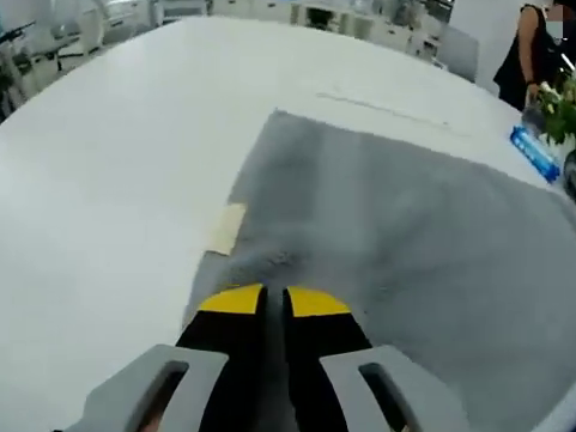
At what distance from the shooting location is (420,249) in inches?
5.94

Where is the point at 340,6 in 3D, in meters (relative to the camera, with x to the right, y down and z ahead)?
(0.684, -2.391, 2.165)

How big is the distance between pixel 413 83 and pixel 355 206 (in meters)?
0.479

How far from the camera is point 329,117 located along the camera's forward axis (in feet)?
0.905

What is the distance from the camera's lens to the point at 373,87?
1.234ft

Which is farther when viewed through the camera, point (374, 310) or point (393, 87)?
point (393, 87)

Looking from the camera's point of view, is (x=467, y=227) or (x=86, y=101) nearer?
(x=467, y=227)

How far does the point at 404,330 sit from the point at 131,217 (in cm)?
18.9

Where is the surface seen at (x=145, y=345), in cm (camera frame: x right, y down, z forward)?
(-7.1, 7.1, 10.4)

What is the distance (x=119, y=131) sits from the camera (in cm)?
20.2

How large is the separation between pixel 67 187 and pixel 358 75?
18.55 inches

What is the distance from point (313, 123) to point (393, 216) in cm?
13.8

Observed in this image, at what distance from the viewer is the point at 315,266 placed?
13.6 cm

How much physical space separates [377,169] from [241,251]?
0.435 ft

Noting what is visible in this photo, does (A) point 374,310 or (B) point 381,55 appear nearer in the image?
(A) point 374,310

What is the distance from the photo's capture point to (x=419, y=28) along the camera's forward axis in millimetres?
2116

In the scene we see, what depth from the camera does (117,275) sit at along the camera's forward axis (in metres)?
0.123

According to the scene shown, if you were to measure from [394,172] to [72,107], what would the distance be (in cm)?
38.9

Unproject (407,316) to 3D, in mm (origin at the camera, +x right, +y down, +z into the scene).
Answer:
(70, 60, 129)

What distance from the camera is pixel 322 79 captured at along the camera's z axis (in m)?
0.357

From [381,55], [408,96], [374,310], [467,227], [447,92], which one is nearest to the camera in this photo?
[374,310]

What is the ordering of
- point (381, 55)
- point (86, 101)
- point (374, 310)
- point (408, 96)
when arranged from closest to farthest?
point (374, 310), point (86, 101), point (408, 96), point (381, 55)

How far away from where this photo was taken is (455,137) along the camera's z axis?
324 millimetres
